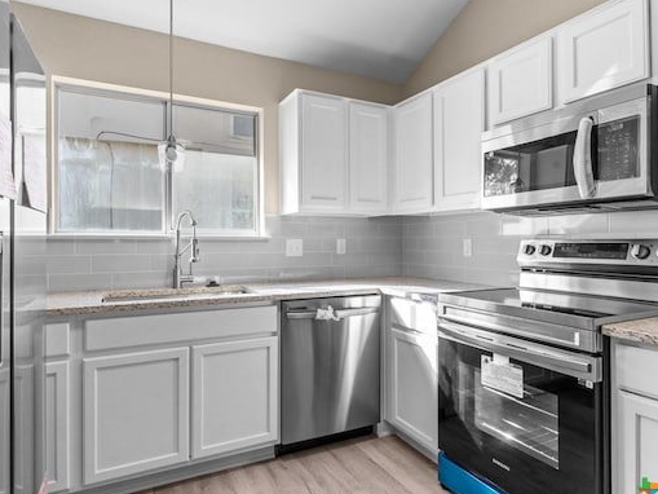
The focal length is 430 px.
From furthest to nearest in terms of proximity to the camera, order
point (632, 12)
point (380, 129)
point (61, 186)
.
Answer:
1. point (380, 129)
2. point (61, 186)
3. point (632, 12)

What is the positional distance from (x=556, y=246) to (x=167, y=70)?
2524 millimetres

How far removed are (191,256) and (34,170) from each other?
171 cm

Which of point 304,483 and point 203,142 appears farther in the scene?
point 203,142

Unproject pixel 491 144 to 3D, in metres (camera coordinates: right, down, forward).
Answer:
(0.82, -0.52, 2.18)

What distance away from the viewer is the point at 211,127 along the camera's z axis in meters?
3.01

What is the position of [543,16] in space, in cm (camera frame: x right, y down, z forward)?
(121, -130, 240)

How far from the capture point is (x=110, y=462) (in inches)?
79.0

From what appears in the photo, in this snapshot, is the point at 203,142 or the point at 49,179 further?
the point at 203,142

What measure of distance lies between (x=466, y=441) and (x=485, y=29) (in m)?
2.45

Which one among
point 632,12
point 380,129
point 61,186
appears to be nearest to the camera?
point 632,12

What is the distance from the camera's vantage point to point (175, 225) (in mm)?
2835

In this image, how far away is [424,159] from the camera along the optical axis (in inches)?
109

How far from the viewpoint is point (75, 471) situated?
195cm

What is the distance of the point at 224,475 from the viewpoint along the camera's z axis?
2.27 m

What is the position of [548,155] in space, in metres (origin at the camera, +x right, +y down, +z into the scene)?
(0.98, -0.41, 1.91)

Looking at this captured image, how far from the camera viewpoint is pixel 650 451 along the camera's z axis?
136cm

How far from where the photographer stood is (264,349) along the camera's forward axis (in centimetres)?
233

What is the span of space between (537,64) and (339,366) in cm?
187

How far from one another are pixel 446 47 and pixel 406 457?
2.70 meters

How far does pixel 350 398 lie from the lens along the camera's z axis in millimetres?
2551

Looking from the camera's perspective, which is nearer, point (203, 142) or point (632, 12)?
point (632, 12)

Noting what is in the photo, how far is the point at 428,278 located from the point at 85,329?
222 cm
